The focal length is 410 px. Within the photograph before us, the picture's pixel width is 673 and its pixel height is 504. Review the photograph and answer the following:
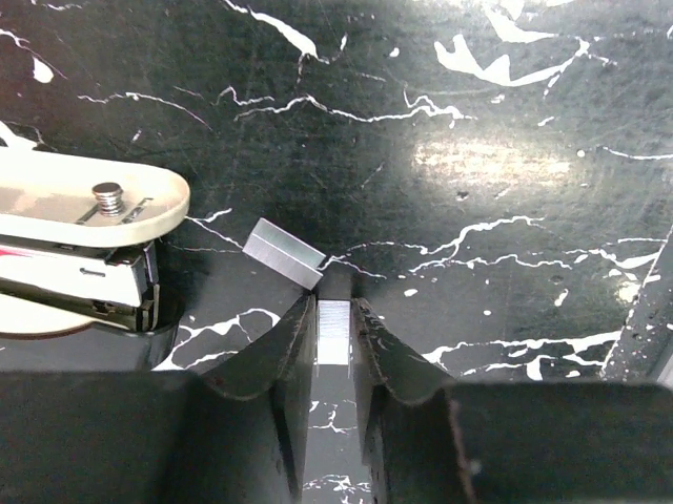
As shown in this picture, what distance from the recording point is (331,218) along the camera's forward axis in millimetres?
135

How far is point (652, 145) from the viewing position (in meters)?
0.120

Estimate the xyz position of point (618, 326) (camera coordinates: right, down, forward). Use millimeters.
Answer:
(105, 26, 151)

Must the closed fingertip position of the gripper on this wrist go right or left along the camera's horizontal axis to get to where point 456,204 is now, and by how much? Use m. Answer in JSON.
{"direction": "right", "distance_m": 0.040}

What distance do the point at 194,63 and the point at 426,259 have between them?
9.4 cm

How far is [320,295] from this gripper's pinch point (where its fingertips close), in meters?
0.007

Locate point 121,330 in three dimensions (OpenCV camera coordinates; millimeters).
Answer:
(-68, 23, 127)

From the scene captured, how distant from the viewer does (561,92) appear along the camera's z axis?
114mm

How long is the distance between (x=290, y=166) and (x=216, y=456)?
0.097 metres

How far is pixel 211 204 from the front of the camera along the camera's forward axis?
135 mm

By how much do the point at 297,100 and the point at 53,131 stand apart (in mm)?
77

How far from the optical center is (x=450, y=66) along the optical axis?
11.2 cm

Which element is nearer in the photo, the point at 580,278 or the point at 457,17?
the point at 457,17

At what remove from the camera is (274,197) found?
0.133 meters

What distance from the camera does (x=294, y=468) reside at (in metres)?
0.090

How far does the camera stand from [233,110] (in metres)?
0.120

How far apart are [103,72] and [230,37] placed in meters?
0.039

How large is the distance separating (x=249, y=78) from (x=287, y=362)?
0.262 feet

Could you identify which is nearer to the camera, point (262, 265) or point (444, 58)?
point (444, 58)

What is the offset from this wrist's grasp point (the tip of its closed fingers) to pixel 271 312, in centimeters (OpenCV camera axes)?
(-2.3, 0.2, 0.6)

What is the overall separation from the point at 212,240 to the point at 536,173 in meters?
0.107

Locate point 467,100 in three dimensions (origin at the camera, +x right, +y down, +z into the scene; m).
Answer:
(0.037, -0.044, 0.116)

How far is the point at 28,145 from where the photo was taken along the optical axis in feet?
0.419

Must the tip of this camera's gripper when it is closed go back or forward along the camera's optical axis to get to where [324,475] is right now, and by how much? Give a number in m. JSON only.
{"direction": "forward", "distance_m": 0.054}
